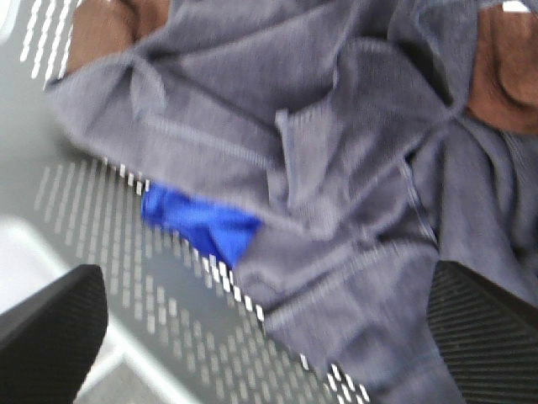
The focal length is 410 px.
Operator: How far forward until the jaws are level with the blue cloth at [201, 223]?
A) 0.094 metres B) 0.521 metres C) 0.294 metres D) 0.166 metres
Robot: D) 0.166 metres
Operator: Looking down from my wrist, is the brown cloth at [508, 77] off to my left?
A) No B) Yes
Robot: A) No
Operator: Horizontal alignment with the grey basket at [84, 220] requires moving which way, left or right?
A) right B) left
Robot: B) left
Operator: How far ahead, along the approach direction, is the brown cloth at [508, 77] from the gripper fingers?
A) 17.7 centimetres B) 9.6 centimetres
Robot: B) 9.6 centimetres
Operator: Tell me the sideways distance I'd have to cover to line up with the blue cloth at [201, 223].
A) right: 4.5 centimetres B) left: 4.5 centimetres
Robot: B) left: 4.5 centimetres
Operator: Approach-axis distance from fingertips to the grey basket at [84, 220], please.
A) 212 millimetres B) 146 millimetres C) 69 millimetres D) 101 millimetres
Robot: B) 146 millimetres
